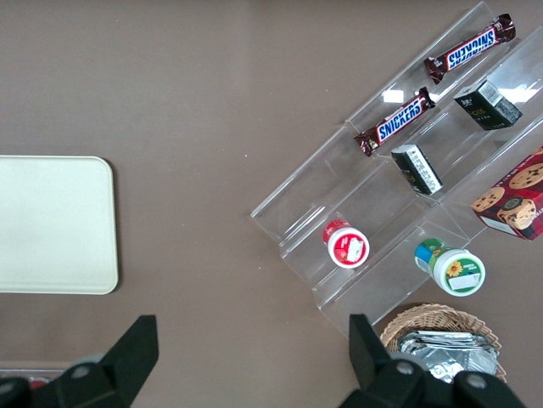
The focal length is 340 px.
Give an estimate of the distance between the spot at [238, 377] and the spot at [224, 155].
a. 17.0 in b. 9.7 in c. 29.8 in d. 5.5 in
a
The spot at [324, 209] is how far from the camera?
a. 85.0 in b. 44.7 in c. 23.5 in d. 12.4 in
c
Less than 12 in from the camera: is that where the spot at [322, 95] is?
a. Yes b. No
b
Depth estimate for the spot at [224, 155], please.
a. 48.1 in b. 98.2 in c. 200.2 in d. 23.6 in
d
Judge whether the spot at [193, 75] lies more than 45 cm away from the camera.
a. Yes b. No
a
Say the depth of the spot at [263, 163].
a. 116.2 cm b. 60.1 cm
b
